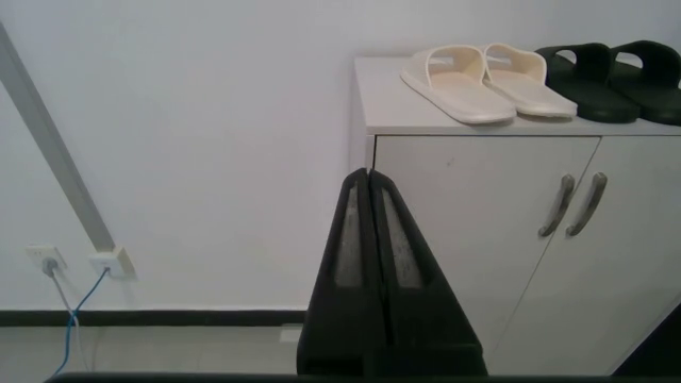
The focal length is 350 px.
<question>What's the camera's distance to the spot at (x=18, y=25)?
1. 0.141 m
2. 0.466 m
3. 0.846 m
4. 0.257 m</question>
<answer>2.</answer>
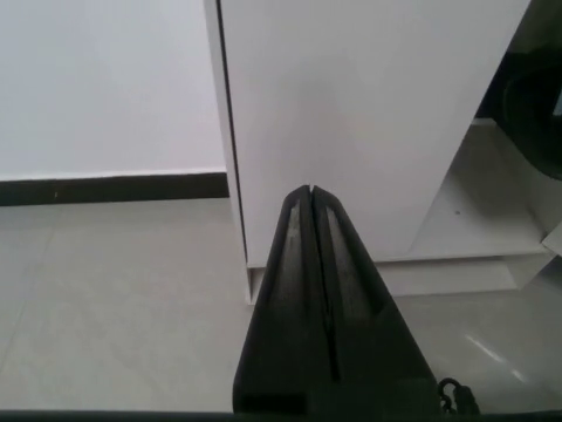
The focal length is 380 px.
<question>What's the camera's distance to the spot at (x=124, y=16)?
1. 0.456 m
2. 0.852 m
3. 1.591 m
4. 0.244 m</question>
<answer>1.</answer>
